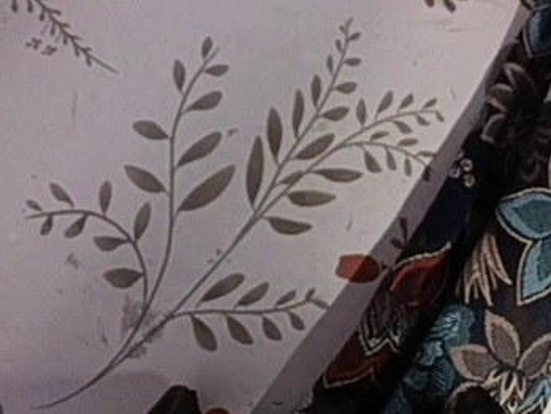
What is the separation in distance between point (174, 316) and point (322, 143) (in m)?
0.05

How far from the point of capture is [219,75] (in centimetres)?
10.8

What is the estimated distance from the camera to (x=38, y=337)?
0.10 m

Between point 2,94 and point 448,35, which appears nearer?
point 2,94

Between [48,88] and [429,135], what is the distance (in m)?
0.08

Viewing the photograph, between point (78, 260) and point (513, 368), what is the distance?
0.09 m

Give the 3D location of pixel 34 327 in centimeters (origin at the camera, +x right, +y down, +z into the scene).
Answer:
(-4.7, 2.4, 9.8)

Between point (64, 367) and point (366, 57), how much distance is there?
9.1cm

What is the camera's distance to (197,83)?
10.7cm

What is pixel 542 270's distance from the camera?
0.345ft

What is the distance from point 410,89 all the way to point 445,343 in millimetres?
56

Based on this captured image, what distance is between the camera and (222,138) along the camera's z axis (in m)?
0.11

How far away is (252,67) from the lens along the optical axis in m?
0.11

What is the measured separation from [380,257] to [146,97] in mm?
59

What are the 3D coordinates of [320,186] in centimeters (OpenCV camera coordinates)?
(0.9, -0.4, 11.1)

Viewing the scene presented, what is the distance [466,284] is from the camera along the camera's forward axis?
104mm

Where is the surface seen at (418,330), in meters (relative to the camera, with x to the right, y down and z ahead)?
(0.029, 0.026, 0.107)

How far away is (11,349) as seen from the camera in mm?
97

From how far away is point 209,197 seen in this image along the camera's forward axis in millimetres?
106
